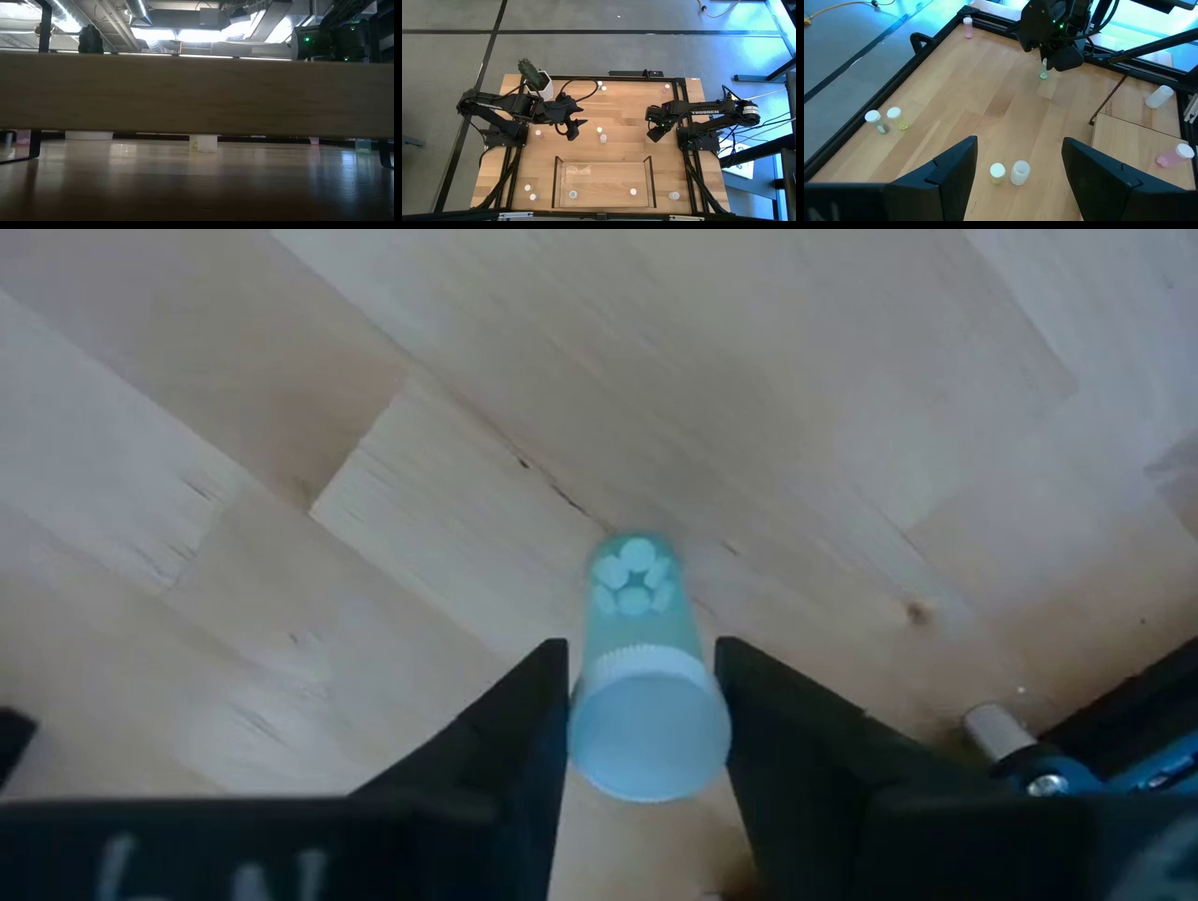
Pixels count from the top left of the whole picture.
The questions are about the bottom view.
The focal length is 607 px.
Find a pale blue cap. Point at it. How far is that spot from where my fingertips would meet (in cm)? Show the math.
Where the fingertips would meet: at (653, 665), depth ≈ 10.9 cm
Pale blue cap: at (647, 705), depth ≈ 8.9 cm
Forward = object depth - fingertip depth = 8.9 - 10.9 = -2.0 cm
Right of the fingertips ≈ -0.3 cm
Down from the fingertips ≈ 0.3 cm
Straight-line distance = √(forward² + right² + down²) = √((-2.0)² + (-0.3)² + 0.3²) = 2.0 cm
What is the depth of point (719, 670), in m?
0.110
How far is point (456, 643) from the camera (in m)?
0.161
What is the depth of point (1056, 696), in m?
0.162
